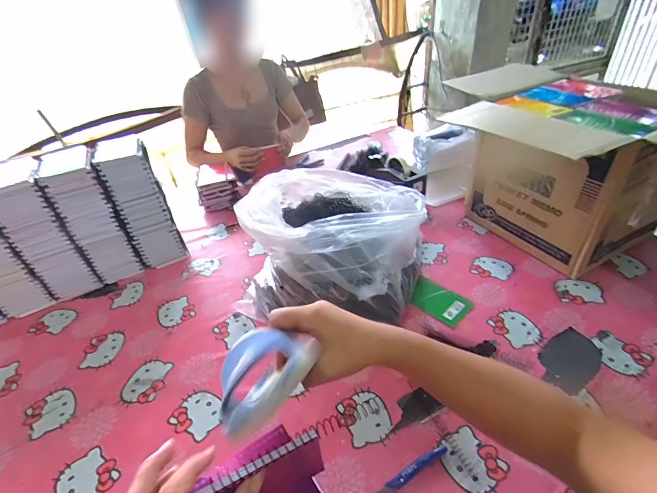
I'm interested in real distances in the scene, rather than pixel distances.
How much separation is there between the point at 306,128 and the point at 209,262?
876 mm

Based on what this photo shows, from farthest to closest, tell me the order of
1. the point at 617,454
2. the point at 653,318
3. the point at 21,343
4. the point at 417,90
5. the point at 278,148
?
1. the point at 417,90
2. the point at 278,148
3. the point at 21,343
4. the point at 653,318
5. the point at 617,454

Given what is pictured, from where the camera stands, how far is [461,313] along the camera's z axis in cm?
66.9

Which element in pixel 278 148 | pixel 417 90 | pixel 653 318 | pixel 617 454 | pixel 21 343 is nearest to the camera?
pixel 617 454

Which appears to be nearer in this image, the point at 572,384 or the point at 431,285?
the point at 572,384

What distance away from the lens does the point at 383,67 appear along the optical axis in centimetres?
212.0

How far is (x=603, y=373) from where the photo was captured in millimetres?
542

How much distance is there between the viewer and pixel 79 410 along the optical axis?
1.920 feet

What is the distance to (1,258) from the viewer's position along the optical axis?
703 millimetres

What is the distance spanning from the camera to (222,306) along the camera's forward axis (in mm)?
748

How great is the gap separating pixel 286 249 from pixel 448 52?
6.637 ft

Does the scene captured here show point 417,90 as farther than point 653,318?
Yes

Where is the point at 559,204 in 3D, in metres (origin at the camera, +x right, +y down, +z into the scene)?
(0.450, -0.082, 0.679)

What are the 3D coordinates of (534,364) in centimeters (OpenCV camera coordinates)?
(33.7, 19.4, 56.9)

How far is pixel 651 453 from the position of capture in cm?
25.1

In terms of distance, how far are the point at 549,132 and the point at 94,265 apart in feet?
3.275

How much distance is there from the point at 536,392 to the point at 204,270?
73.1cm

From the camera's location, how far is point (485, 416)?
0.326 metres

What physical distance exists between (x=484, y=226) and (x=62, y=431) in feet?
3.089

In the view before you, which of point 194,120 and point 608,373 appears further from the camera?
point 194,120

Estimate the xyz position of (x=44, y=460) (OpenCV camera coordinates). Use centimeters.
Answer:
(-42.8, 32.2, 52.3)

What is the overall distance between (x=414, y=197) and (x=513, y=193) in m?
0.235

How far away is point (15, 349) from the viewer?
0.701 m
